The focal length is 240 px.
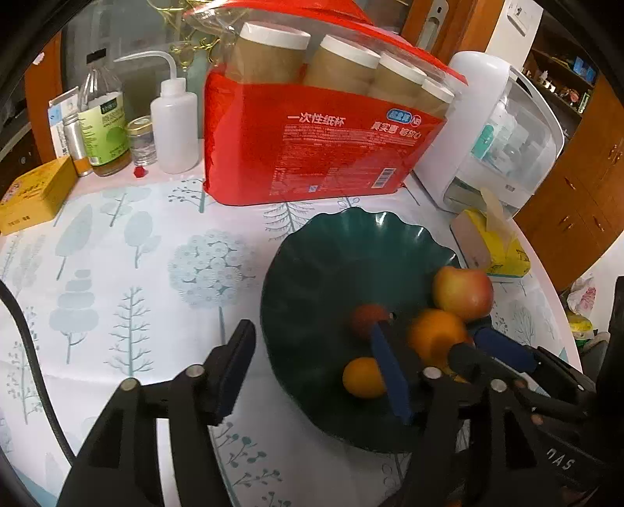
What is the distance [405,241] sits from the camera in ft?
0.865

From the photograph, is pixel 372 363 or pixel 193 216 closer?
pixel 372 363

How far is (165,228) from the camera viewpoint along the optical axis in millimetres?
219

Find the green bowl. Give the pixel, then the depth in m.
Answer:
[296, 269], 0.206 m

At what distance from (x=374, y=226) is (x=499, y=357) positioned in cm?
18.6

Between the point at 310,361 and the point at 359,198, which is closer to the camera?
the point at 310,361

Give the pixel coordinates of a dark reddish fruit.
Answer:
(369, 318)

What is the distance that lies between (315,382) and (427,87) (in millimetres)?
317

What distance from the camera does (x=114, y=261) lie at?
18.1cm

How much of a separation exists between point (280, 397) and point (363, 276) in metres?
0.136

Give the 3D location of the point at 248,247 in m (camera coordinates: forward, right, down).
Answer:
(0.230, -0.061, -0.017)

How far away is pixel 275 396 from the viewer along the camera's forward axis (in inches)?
6.16

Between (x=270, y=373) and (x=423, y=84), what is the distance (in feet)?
1.090

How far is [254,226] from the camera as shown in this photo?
0.809ft

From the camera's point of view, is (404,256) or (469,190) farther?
(469,190)

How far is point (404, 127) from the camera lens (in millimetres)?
216

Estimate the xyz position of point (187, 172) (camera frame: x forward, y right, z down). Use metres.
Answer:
(0.278, -0.166, -0.125)

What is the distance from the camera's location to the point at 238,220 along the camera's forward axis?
24.7cm

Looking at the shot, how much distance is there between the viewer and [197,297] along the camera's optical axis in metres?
0.187

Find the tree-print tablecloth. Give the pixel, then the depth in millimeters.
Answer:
[117,273], 176 millimeters
